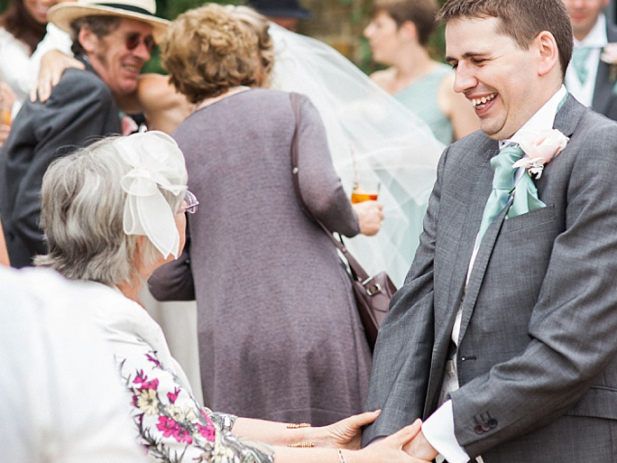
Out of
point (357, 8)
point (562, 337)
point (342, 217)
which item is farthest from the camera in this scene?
point (357, 8)

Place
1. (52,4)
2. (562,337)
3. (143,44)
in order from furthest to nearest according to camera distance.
(52,4) > (143,44) > (562,337)

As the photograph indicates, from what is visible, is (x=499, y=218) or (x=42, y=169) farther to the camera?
(x=42, y=169)

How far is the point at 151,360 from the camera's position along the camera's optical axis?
215 cm

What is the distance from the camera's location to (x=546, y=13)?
240cm

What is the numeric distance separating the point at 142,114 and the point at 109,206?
2259 millimetres

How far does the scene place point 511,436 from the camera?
7.43 feet

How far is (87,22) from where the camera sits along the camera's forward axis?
4.15 m

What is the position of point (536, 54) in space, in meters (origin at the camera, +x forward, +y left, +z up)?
(2.40, -0.52, 0.40)

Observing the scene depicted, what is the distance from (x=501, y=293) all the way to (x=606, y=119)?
455 millimetres

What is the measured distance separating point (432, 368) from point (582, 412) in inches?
14.5

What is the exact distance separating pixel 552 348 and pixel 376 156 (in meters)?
2.08

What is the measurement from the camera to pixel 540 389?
219cm

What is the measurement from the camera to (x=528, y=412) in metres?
2.22

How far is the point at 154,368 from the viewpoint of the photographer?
7.04ft

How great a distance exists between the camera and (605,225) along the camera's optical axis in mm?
2200

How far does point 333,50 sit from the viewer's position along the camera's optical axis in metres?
4.56

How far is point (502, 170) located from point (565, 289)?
1.05 feet

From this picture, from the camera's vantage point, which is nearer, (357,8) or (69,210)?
(69,210)

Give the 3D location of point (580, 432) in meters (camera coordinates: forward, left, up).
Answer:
(2.27, -0.59, -0.44)

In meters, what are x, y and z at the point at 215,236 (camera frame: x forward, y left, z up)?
(3.36, 0.30, -0.02)

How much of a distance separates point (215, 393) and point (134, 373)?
126 centimetres
